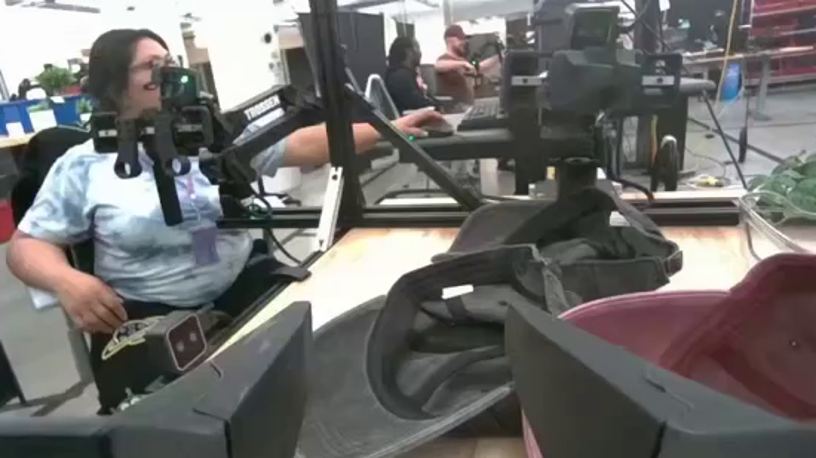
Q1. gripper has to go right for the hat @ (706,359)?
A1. Yes.

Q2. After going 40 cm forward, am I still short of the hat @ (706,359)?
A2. No.

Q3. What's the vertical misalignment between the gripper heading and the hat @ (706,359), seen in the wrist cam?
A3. Down 14.3 cm.

